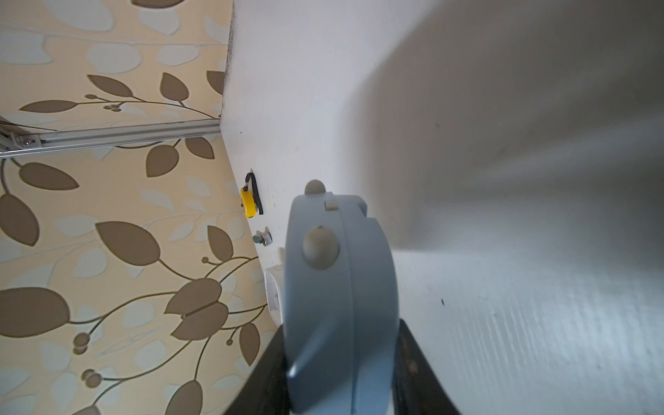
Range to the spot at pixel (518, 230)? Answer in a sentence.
That's 10.3 centimeters.
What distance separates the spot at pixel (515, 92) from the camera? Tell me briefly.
9.2 centimeters.
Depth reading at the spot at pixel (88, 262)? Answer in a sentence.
It's about 55.7 centimeters away.
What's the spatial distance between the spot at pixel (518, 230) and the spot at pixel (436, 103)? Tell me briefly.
6.8 centimeters
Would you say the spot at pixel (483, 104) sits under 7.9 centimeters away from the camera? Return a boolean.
False
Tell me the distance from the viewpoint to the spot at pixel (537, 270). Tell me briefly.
About 10.1 centimeters from the camera.
